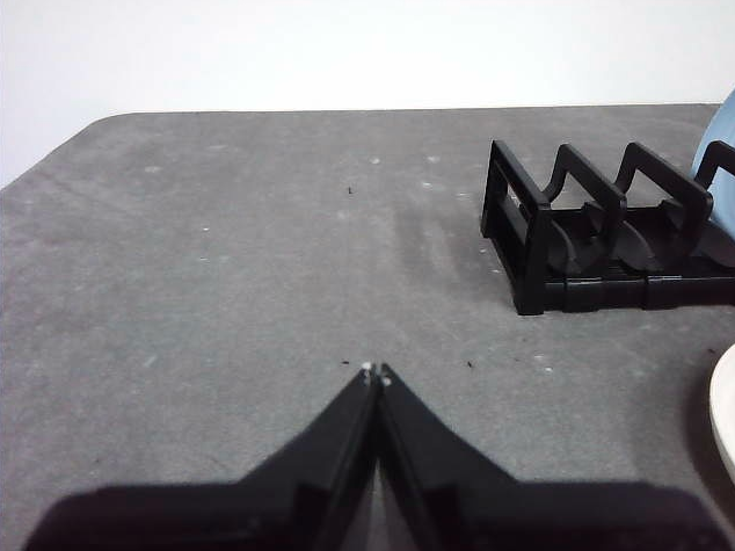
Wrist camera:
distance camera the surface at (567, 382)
roughly 29.3 cm

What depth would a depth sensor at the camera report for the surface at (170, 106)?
roughly 74.1 cm

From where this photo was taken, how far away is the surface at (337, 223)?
roughly 45.5 cm

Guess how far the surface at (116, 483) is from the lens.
roughly 24.3 cm

